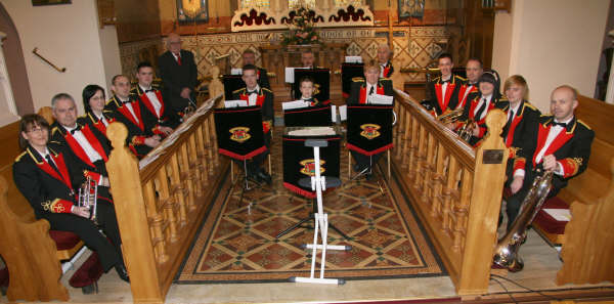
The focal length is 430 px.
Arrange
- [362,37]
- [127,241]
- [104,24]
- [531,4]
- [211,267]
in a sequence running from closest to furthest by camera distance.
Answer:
1. [127,241]
2. [211,267]
3. [531,4]
4. [104,24]
5. [362,37]

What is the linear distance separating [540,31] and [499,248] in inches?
150

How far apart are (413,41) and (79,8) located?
327 inches

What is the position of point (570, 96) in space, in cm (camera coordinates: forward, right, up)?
(347, 214, 45)

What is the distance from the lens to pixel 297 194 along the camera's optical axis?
5.23m

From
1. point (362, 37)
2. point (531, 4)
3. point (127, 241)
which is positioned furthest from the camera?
point (362, 37)

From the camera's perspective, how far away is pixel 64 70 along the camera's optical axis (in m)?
6.88

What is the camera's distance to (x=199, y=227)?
4488 millimetres

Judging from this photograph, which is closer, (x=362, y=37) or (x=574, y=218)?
(x=574, y=218)

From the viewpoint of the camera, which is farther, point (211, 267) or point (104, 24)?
point (104, 24)

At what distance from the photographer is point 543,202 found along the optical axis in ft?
11.5

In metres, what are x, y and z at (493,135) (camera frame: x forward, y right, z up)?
(2.86, 1.25, 0.11)

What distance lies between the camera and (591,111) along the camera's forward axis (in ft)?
13.8

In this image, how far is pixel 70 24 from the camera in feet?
22.2

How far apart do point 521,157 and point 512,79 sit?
2.53 ft

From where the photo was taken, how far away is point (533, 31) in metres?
5.88

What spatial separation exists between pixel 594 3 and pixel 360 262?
16.1ft

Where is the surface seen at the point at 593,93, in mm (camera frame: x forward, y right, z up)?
(6082, 4070, 830)

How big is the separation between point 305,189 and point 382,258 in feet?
3.10

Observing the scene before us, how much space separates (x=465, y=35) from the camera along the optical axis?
386 inches

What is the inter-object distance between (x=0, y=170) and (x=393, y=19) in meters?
10.3

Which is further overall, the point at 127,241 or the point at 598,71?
the point at 598,71

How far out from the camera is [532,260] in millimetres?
3773
